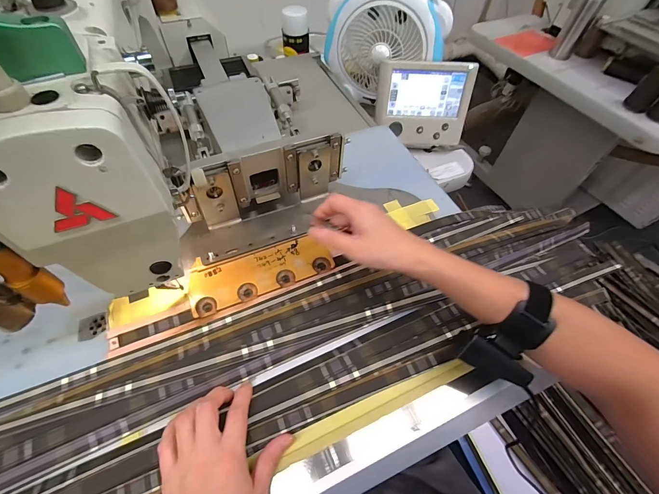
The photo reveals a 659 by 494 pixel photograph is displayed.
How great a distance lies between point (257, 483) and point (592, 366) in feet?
1.014

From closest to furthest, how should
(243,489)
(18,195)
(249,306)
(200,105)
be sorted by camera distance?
(18,195) < (243,489) < (249,306) < (200,105)

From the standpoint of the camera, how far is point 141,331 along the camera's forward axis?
1.207ft

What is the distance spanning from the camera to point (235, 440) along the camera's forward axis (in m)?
0.282

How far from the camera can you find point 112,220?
0.226m

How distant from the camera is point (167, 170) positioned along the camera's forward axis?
11.55 inches

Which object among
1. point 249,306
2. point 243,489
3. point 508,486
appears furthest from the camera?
point 508,486

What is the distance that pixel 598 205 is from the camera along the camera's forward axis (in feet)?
5.264

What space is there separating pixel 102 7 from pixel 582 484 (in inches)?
36.39

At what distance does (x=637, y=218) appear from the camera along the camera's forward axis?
4.935 ft

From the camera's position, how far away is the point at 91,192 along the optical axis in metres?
0.205

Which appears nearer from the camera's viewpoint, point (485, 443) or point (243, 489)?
point (243, 489)

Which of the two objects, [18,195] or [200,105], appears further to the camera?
[200,105]

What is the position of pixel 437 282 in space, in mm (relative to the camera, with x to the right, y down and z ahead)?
(106, 35, 317)

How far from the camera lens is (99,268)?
267mm

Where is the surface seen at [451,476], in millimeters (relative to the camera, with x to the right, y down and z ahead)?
(183, 345, 493)

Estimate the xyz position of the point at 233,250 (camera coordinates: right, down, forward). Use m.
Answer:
(-0.124, 0.005, 0.417)

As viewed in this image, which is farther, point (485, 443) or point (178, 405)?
point (485, 443)

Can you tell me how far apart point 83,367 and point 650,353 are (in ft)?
1.774

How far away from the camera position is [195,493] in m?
0.260

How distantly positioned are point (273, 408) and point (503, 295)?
0.247 metres

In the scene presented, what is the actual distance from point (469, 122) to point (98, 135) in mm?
2114

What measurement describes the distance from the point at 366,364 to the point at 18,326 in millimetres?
341
